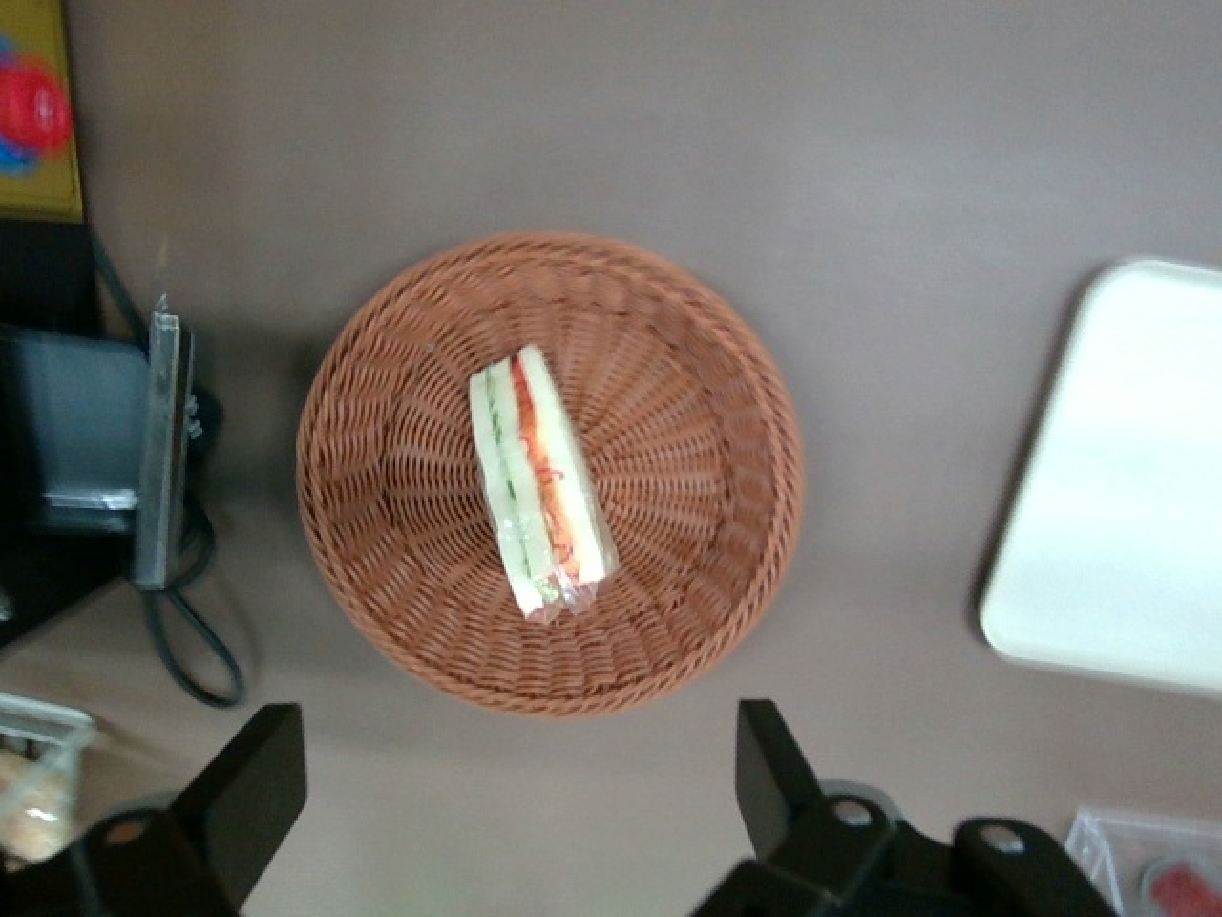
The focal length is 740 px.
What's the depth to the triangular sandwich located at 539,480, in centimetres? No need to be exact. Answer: Roughly 40 centimetres from the viewpoint.
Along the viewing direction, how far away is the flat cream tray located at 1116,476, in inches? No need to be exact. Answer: Depth: 19 inches.
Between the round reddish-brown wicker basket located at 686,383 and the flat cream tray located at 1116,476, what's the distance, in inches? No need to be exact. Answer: 11 inches or so.
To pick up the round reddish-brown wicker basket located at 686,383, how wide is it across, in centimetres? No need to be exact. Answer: Around 29 centimetres across.
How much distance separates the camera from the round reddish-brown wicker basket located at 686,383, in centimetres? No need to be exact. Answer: It's roughly 46 centimetres from the lens.
